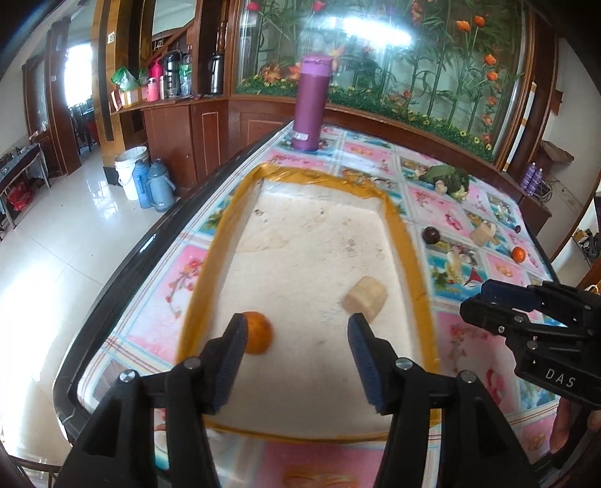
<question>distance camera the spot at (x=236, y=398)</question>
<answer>14.1 cm</answer>
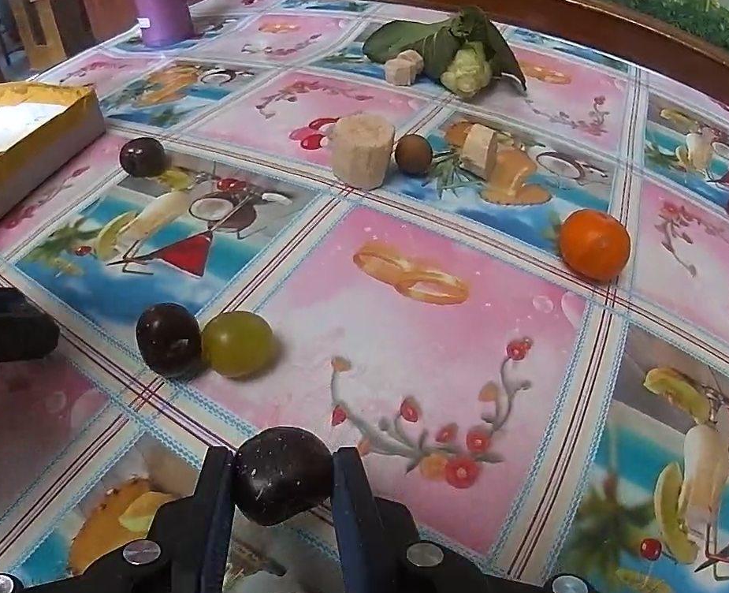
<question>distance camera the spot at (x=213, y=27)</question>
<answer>50.9 cm</answer>
